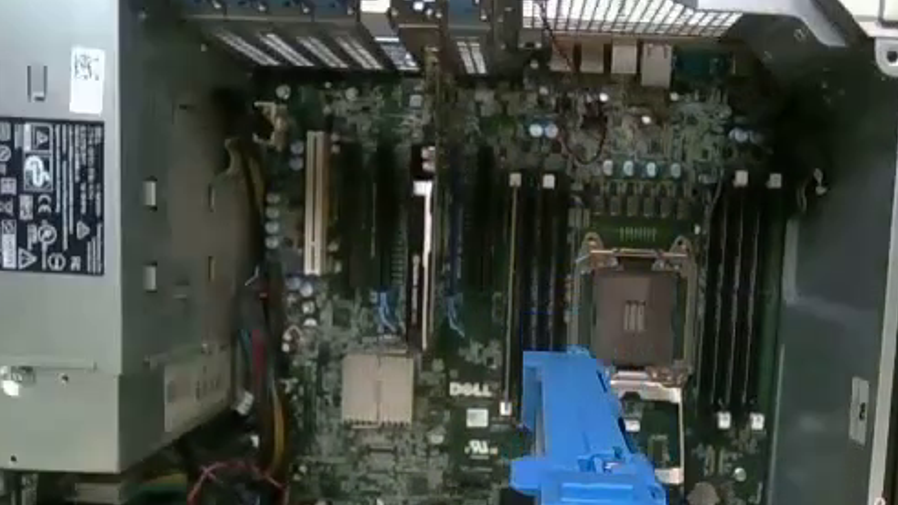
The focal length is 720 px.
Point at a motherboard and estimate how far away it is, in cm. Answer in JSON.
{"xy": [456, 225], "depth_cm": 44.2}
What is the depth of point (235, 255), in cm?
41.9
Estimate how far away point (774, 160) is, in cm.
43.9
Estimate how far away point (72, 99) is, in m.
0.292
